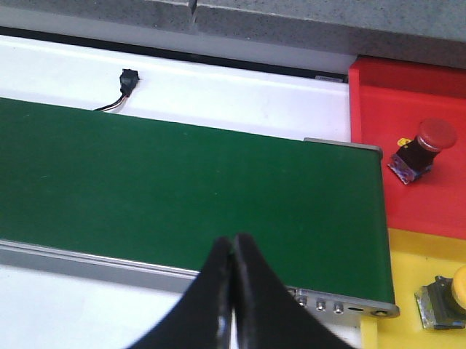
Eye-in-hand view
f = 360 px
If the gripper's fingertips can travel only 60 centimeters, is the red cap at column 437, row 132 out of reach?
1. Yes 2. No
2. No
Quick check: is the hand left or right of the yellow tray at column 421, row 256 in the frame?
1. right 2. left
2. left
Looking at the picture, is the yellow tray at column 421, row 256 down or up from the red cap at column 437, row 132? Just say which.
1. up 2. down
2. down
